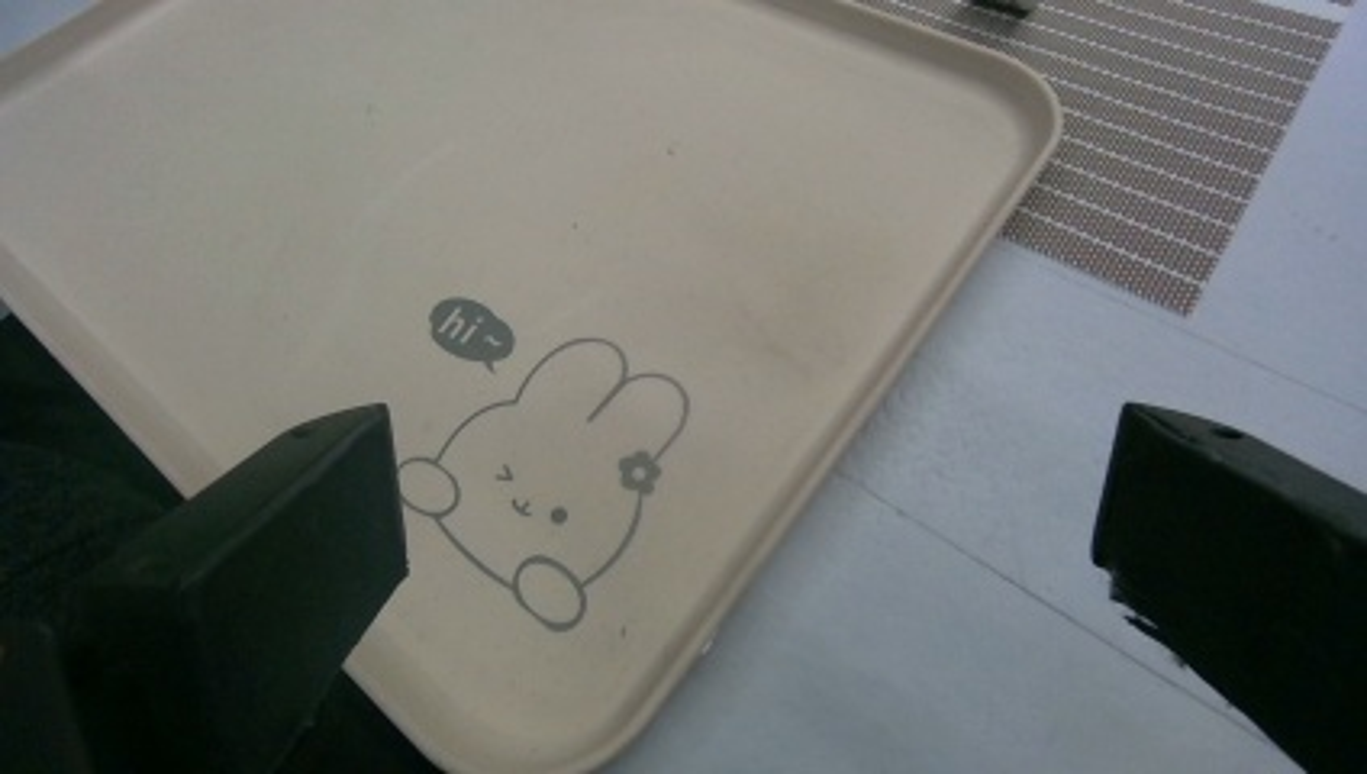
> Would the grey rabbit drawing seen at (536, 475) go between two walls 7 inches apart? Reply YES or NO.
YES.
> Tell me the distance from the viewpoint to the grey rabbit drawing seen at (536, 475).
190 millimeters.
